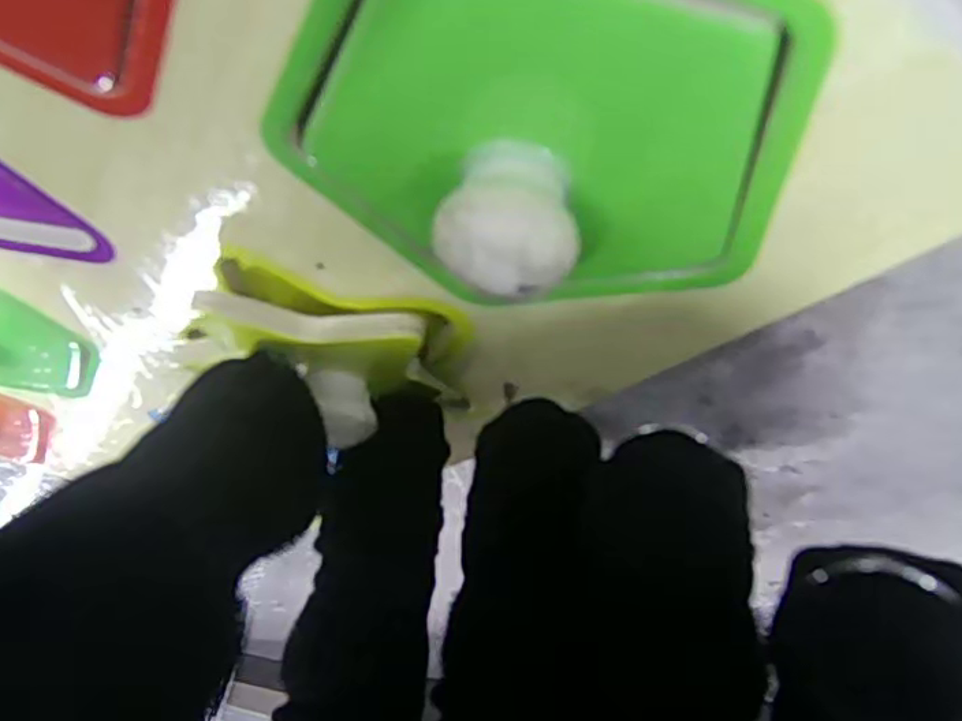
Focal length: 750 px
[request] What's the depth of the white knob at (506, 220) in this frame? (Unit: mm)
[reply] 67 millimeters
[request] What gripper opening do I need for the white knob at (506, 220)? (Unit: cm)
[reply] 1.3 centimeters
